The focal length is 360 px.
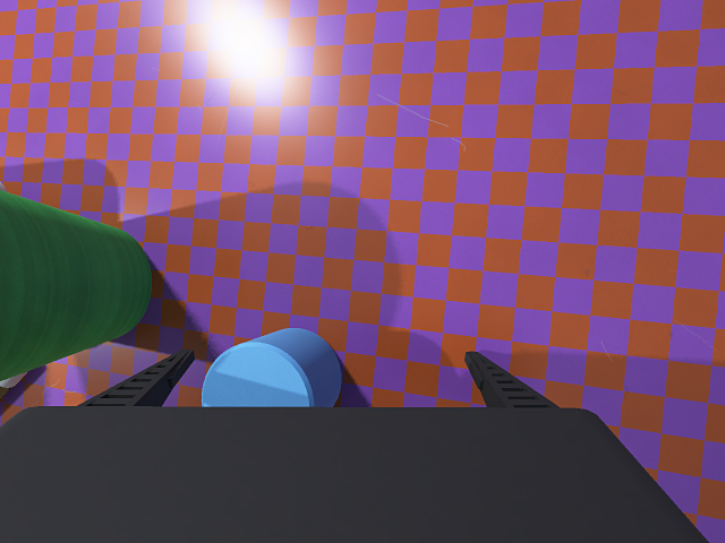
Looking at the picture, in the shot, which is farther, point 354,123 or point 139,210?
point 139,210

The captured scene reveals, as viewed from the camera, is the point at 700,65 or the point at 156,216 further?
the point at 156,216

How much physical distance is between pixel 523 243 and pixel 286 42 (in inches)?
5.50

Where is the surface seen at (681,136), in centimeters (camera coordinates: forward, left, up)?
(13.2, -11.8, 5.0)

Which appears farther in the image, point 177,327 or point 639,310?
point 177,327

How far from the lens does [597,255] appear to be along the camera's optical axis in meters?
0.14

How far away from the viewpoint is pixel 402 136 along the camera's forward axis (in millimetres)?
153

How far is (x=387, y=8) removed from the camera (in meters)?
0.15

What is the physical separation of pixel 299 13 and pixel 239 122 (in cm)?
5.7

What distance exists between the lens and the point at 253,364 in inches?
4.90

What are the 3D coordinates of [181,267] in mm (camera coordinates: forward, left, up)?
(174, 89, 2)

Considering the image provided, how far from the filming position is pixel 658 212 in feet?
0.44

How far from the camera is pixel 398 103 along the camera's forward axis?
6.04 inches

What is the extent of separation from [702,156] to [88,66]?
0.927 ft

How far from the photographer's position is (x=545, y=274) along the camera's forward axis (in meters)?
0.14

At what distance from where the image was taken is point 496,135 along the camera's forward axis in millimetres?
145

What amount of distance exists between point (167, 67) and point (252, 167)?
7.1cm
